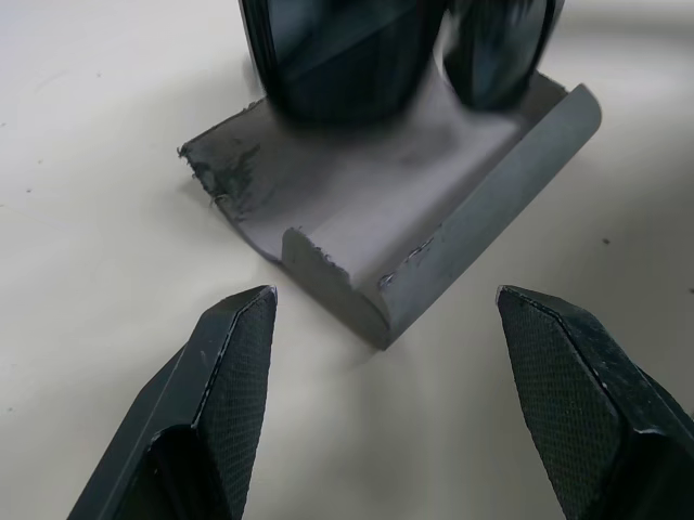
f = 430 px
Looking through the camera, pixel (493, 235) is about 0.169m away.
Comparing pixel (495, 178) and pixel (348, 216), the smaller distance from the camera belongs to pixel (495, 178).
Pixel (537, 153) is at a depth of 0.169m.
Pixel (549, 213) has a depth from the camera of 0.181m.
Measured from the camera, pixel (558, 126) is 0.174m away.
